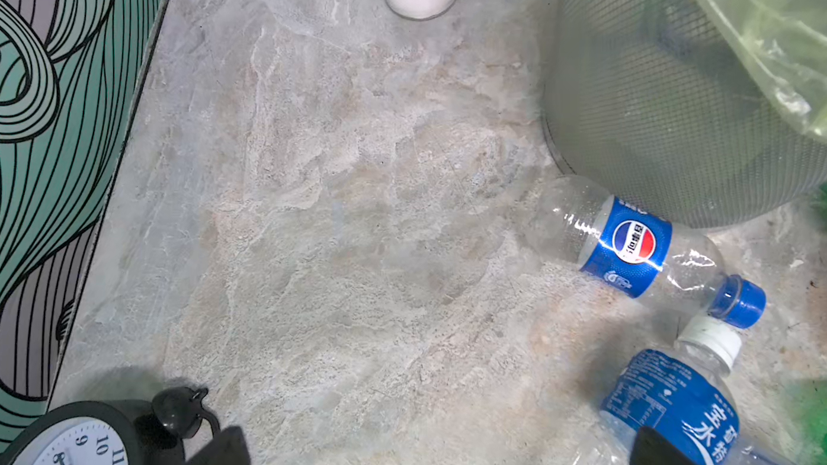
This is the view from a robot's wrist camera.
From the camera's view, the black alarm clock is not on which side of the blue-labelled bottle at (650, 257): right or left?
Right
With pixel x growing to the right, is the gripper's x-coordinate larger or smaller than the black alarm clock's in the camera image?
Larger
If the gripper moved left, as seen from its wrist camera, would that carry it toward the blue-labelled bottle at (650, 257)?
No
